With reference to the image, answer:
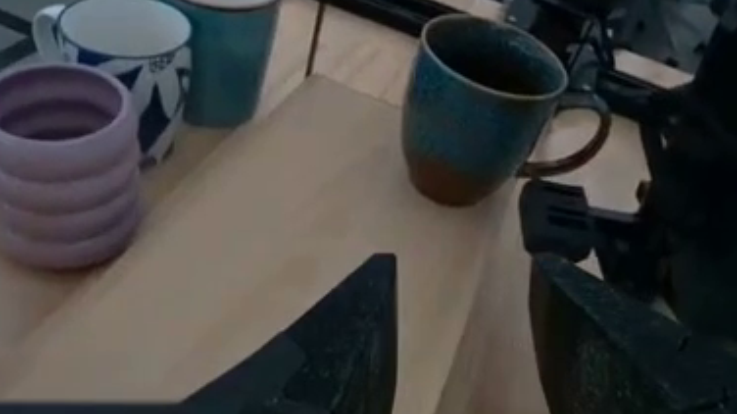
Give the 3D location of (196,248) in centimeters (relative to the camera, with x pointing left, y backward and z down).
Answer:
(10.1, -38.7, 2.4)

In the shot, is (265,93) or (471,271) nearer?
(471,271)

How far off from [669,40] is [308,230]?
8.925 ft

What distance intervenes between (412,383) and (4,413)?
12.53 inches

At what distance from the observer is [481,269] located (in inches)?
16.25

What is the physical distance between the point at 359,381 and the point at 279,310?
29.9 centimetres

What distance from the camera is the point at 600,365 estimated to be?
75 millimetres

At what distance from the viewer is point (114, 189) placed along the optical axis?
1.261 ft

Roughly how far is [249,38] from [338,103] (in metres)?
0.09

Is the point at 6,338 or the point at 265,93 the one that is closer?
the point at 6,338

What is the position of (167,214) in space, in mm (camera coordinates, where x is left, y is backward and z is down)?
(124, -403, 4)

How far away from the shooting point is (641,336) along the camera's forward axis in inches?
2.87

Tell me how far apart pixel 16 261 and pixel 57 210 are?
57 mm

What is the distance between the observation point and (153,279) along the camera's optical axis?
1.194 feet

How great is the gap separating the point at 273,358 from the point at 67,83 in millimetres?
374

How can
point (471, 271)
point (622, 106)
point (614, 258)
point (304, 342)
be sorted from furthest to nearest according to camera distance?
point (622, 106), point (471, 271), point (614, 258), point (304, 342)

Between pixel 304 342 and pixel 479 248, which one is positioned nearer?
pixel 304 342

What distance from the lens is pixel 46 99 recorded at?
39.2cm

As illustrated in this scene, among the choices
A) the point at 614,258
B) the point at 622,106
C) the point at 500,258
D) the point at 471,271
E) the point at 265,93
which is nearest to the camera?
the point at 614,258

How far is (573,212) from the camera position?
1.047 ft

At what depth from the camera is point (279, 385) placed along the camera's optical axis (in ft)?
0.21

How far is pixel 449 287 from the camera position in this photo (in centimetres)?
39.7

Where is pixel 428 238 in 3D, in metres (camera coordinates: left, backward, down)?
(-0.041, -0.430, 0.021)
